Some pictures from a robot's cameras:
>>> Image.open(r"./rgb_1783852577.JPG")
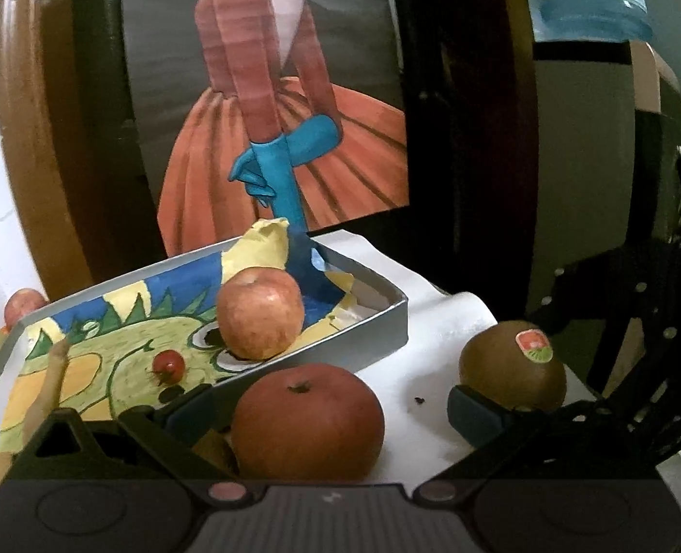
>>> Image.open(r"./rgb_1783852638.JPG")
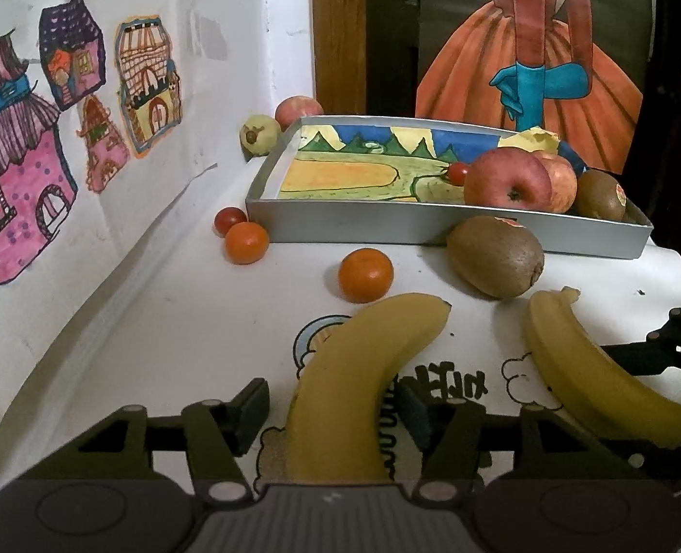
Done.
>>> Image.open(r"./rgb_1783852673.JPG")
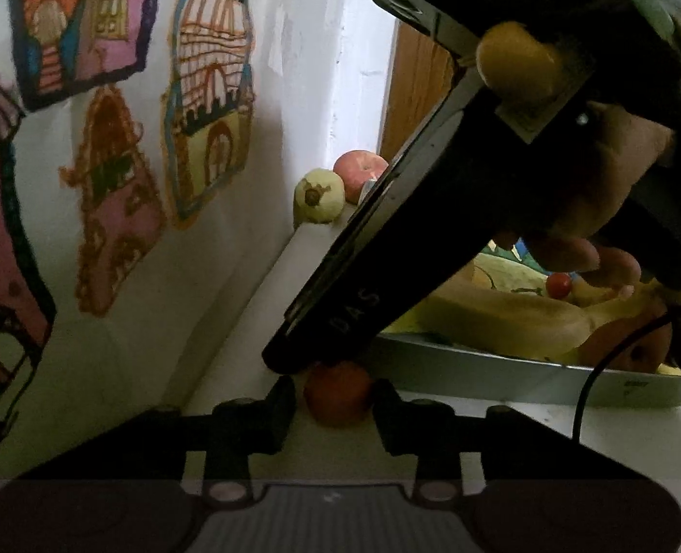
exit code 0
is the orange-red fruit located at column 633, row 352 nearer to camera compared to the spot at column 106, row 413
nope
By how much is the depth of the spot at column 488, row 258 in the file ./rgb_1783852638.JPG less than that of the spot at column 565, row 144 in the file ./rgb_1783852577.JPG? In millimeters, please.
375
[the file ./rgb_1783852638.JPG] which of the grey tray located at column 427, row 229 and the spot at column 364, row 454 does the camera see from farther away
grey tray located at column 427, row 229
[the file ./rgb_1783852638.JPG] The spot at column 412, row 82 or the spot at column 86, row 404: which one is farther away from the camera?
spot at column 412, row 82
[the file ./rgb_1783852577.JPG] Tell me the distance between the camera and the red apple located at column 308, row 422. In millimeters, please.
133
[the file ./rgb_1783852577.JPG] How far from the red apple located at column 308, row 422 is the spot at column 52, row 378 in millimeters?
128
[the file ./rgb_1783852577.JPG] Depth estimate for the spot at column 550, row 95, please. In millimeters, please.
561
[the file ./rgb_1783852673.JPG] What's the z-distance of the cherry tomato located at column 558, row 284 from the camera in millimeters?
276
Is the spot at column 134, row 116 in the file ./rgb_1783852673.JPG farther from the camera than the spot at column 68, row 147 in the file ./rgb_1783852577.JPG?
nope
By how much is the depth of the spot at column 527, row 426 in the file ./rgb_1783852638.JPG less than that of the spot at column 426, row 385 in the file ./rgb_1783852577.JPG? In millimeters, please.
137
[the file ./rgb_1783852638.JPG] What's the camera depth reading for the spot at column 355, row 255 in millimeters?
215
